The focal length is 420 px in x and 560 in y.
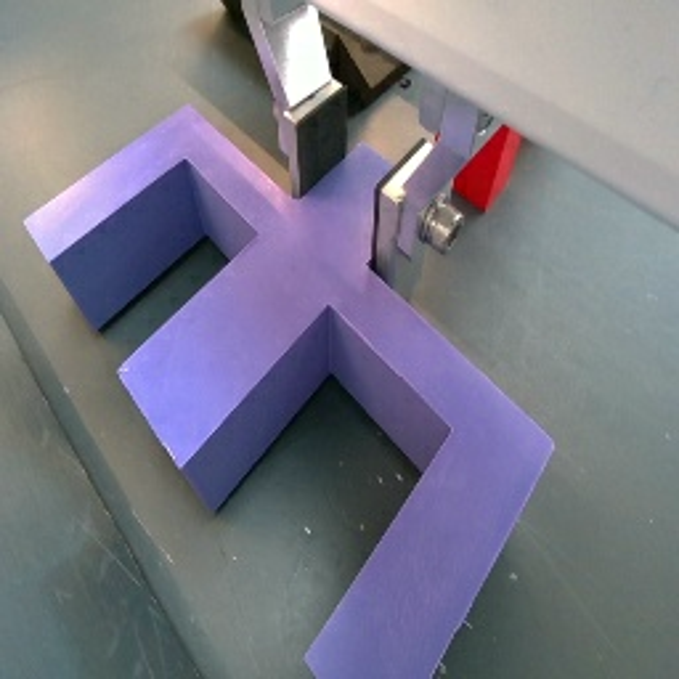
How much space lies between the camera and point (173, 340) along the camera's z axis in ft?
0.398

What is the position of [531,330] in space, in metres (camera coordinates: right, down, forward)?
(0.076, -0.002, 0.158)

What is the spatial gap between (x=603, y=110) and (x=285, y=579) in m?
0.113

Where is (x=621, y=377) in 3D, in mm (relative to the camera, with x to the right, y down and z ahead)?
(105, 11, 148)

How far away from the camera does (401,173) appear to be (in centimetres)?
11.9

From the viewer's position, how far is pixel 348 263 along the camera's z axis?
133 mm

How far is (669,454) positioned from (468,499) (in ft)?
0.282

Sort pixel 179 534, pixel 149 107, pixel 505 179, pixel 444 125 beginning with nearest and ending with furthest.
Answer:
1. pixel 444 125
2. pixel 179 534
3. pixel 505 179
4. pixel 149 107

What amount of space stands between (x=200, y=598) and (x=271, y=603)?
0.021 m

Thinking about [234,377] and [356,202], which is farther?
[356,202]

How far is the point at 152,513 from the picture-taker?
0.130 m

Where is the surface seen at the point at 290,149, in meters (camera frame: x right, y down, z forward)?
(-0.014, -0.047, 0.138)

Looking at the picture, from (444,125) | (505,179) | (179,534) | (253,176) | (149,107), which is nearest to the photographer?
(444,125)

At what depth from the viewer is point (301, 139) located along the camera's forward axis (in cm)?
13.4

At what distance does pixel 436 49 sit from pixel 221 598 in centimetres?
11.7

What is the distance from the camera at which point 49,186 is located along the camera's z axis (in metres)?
0.194

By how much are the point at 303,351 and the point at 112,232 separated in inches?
3.15

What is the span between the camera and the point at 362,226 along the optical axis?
13.9 cm

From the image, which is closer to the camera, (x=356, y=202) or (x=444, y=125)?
(x=444, y=125)

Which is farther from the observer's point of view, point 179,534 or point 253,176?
point 253,176

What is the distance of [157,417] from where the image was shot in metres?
0.112

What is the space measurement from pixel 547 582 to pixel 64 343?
17.7 centimetres

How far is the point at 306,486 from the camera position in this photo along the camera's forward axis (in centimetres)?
13.3
